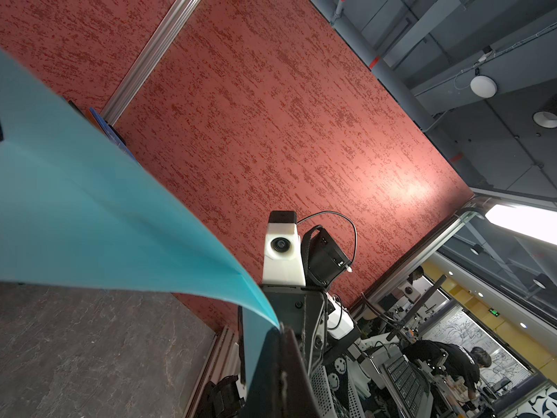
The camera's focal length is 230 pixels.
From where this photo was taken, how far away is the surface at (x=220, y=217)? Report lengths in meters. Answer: 0.813
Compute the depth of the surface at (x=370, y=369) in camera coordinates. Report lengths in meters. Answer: 0.830
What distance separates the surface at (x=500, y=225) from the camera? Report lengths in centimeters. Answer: 59.1
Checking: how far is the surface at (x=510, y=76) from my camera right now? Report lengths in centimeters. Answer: 202.0
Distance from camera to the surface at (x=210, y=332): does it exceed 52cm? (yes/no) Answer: Yes.
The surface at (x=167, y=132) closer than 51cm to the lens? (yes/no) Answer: No.
